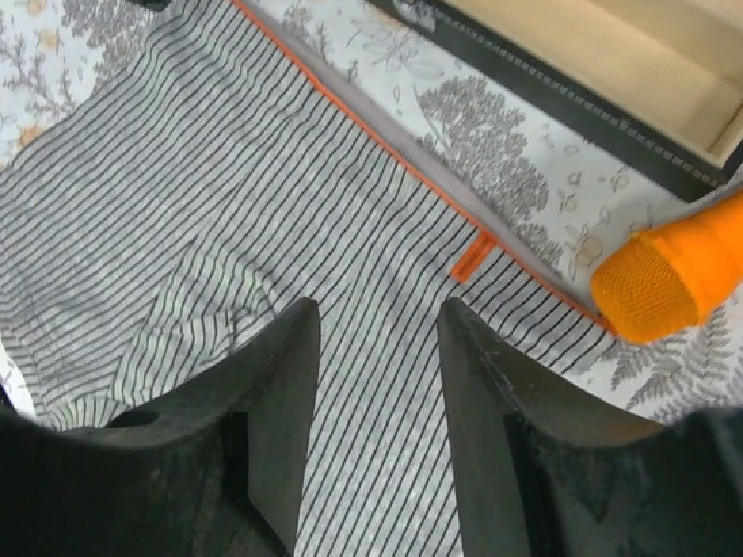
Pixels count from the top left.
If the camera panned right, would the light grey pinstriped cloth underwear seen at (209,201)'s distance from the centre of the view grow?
yes
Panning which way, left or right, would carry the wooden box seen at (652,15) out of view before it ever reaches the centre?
left
